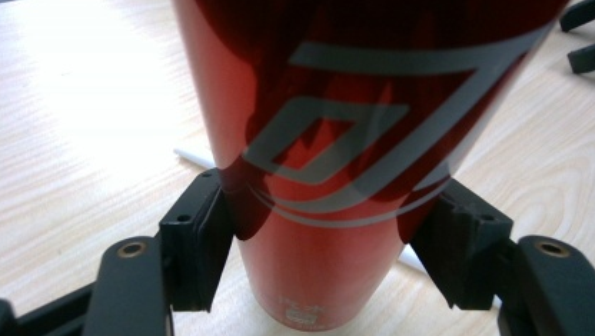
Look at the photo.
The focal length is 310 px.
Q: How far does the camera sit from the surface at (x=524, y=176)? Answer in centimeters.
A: 21.5
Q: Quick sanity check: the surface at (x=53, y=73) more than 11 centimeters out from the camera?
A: Yep.
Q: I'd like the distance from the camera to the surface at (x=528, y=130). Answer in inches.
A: 9.7
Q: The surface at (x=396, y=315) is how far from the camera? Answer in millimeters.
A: 154
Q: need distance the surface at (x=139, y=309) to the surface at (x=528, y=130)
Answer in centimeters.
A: 29.2
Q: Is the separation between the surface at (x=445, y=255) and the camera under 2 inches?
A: Nope.
